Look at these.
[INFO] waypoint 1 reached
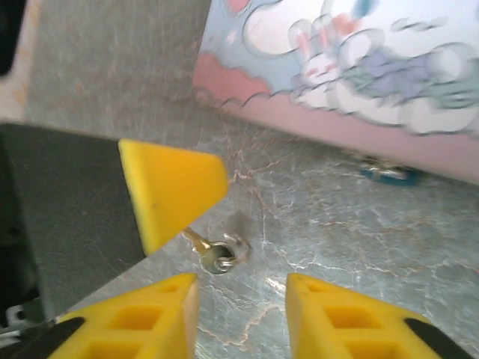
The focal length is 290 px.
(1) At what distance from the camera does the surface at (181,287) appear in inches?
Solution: approximately 3.1 inches
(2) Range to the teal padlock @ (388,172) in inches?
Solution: approximately 6.2 inches
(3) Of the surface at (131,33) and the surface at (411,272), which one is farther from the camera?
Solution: the surface at (131,33)
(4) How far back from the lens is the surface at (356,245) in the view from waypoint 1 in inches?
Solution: approximately 6.5 inches
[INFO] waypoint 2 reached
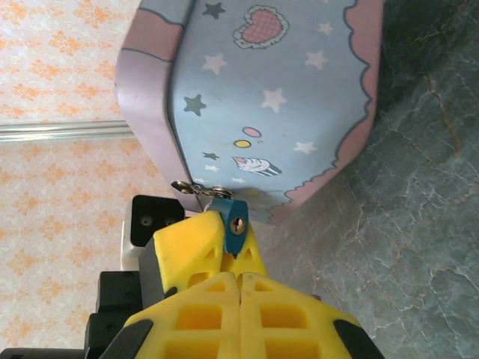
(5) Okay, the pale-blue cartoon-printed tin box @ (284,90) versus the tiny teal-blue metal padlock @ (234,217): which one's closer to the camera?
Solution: the pale-blue cartoon-printed tin box
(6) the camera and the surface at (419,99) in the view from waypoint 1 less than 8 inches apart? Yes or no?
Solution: yes
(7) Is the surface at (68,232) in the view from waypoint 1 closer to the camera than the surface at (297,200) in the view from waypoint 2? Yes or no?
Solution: yes
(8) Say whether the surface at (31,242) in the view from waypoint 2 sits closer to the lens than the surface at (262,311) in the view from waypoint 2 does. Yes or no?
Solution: no
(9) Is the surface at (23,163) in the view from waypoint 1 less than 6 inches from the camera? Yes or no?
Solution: yes
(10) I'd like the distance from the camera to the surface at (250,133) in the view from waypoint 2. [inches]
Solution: approximately 3.5 inches
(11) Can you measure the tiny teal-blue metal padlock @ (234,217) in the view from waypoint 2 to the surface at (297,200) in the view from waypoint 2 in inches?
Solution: approximately 1.3 inches
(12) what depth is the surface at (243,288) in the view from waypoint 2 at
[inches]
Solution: approximately 3.1 inches
